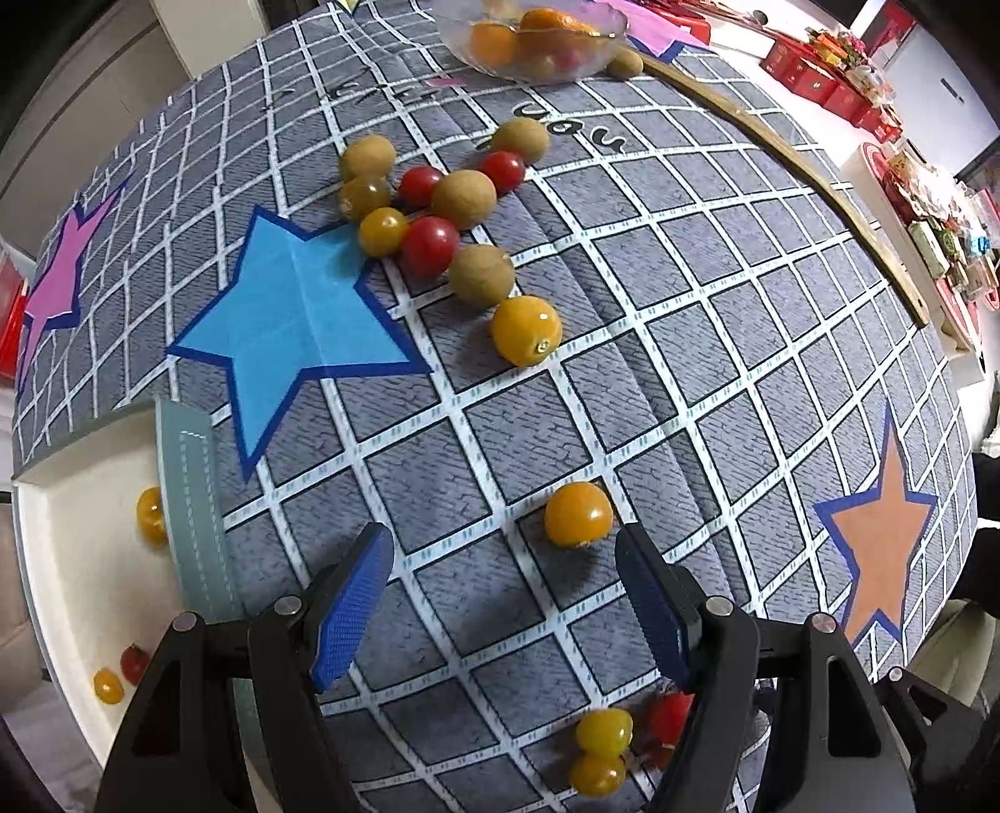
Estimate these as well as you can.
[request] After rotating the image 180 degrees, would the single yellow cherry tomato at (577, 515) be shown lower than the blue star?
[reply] no
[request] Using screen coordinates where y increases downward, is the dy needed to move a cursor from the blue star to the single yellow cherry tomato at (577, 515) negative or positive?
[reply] positive
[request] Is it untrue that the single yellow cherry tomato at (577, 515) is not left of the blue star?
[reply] no
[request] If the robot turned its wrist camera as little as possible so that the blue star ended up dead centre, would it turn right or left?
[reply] left
